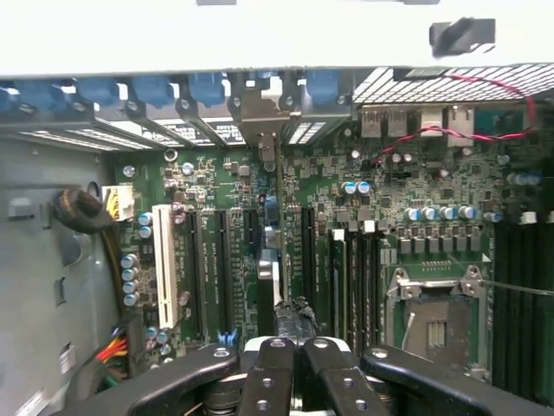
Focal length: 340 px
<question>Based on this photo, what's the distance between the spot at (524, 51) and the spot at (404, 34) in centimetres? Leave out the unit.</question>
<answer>3</answer>
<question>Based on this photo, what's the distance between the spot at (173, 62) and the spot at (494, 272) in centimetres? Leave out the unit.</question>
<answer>27</answer>
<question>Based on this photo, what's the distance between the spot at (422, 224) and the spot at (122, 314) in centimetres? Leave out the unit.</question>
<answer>23</answer>
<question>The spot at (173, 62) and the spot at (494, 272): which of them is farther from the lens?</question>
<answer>spot at (494, 272)</answer>
